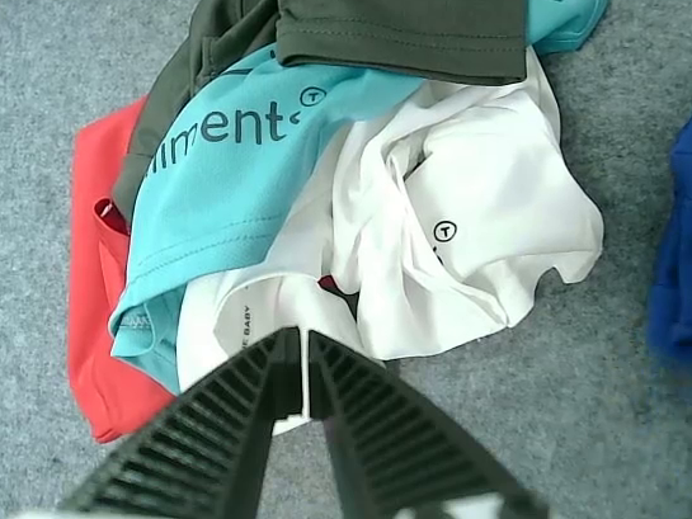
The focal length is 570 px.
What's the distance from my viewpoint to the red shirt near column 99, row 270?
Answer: About 307 millimeters from the camera.
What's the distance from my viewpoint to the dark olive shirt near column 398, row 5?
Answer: About 236 millimeters from the camera.
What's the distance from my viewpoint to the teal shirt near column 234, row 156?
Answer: About 224 millimeters from the camera.
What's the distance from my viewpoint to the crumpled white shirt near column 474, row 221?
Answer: About 263 millimeters from the camera.
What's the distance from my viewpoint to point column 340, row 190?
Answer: About 250 millimeters from the camera.
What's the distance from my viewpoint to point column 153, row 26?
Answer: About 364 millimeters from the camera.
